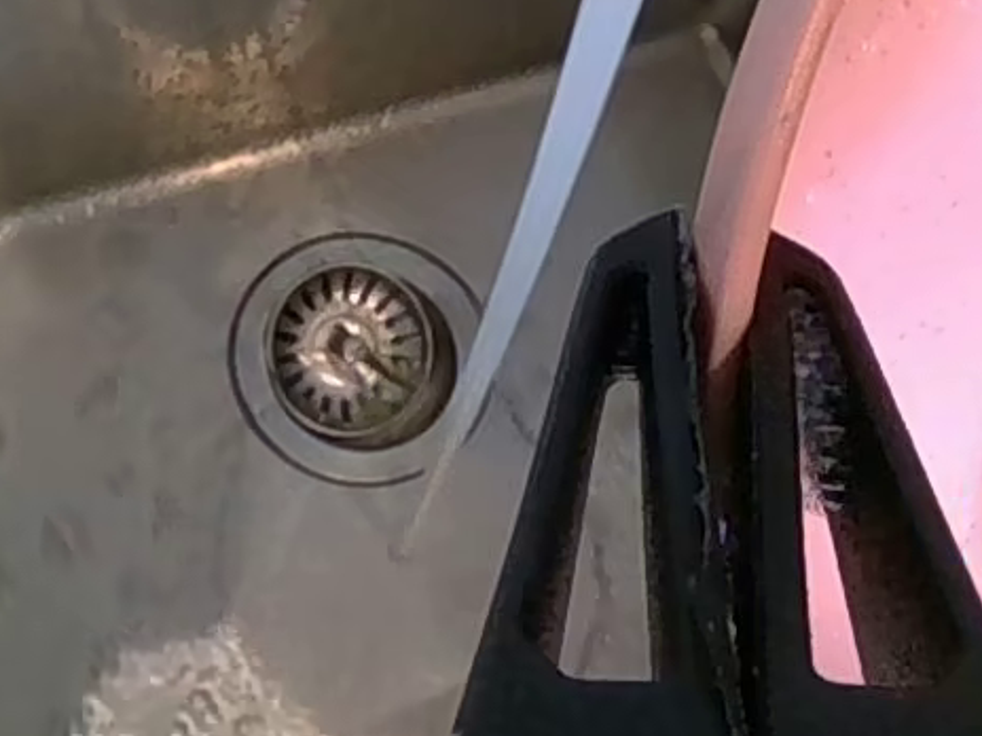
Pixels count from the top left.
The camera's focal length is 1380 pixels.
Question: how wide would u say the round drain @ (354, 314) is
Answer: ~0.102 m

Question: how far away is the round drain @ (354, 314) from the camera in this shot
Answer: ~0.634 m

